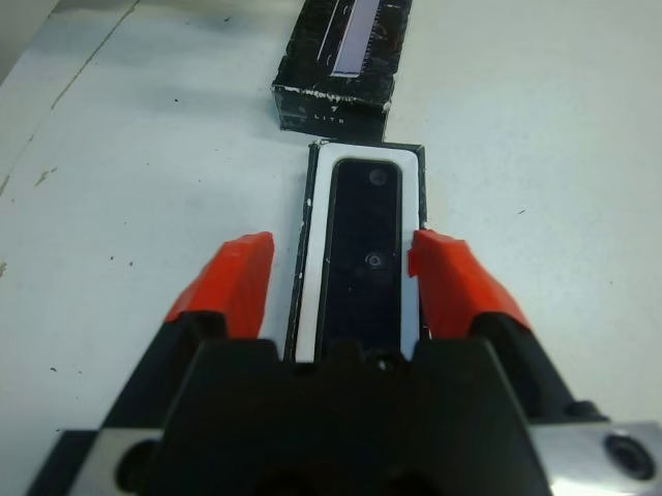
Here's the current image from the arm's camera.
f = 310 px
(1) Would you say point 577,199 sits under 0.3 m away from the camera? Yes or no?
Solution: yes
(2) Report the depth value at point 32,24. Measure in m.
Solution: 0.181
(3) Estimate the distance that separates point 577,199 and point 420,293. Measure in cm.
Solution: 10.5
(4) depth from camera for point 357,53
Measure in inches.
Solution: 5.6
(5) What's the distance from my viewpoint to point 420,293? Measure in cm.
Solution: 10.9
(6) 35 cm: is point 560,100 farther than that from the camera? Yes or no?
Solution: no
